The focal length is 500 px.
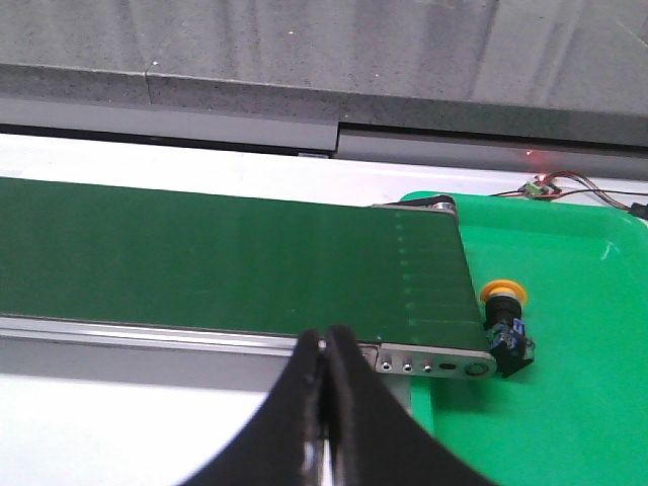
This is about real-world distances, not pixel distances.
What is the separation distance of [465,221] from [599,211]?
14.0 centimetres

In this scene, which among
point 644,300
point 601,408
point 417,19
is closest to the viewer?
point 601,408

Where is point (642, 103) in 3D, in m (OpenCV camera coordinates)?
(0.380, -0.151, 0.594)

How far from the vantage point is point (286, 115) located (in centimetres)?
59.2

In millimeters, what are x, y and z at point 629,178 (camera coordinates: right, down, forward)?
(393, -67, 641)

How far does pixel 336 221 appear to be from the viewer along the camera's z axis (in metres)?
0.435

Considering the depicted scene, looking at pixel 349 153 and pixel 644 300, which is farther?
pixel 349 153

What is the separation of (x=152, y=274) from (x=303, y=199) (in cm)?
23.2

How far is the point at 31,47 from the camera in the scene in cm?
59.2

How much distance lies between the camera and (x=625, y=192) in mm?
614

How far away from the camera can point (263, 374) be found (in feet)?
1.310

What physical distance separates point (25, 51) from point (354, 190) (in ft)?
1.364

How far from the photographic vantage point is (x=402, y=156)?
0.640 meters

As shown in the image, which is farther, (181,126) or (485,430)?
(181,126)

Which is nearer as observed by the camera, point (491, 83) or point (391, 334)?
point (391, 334)

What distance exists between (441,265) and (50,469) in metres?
0.314

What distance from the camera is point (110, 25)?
655mm

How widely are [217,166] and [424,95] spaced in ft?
0.848

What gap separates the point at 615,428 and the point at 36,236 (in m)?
0.467

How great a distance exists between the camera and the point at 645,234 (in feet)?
1.670

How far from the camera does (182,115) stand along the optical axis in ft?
2.015

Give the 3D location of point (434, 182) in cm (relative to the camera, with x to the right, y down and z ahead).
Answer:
(13.9, -5.9, 61.0)

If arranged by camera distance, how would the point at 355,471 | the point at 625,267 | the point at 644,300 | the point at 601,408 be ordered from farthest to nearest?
the point at 625,267, the point at 644,300, the point at 601,408, the point at 355,471
